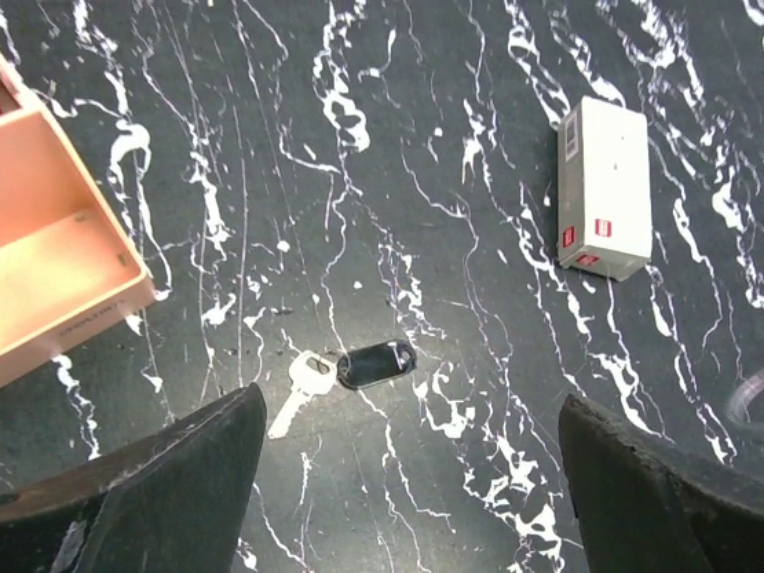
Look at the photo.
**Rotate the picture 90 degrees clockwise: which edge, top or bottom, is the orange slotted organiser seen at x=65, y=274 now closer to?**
top

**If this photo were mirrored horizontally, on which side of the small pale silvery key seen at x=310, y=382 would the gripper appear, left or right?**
left

